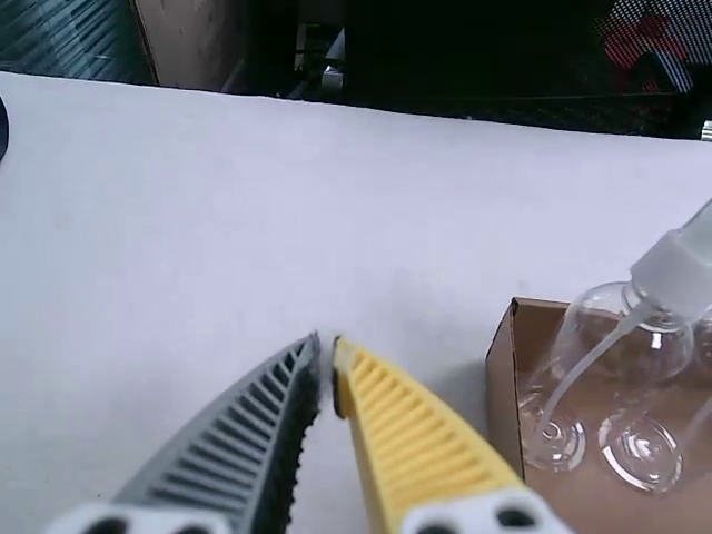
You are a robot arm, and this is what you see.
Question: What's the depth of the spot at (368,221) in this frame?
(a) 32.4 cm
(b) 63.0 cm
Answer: (a)

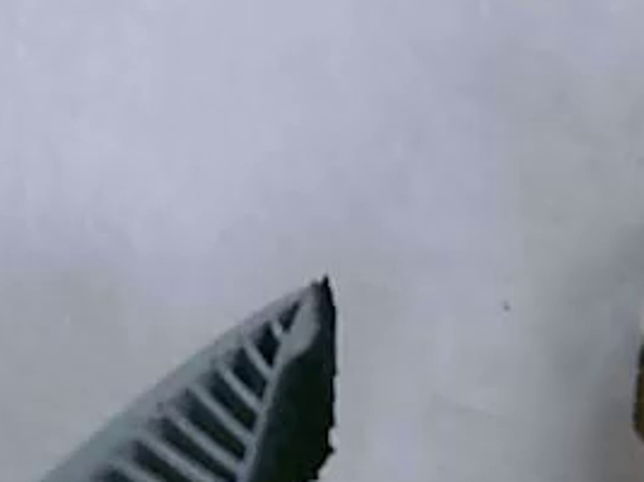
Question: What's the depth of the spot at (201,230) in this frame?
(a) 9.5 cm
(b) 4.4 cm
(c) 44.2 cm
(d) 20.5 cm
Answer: (d)

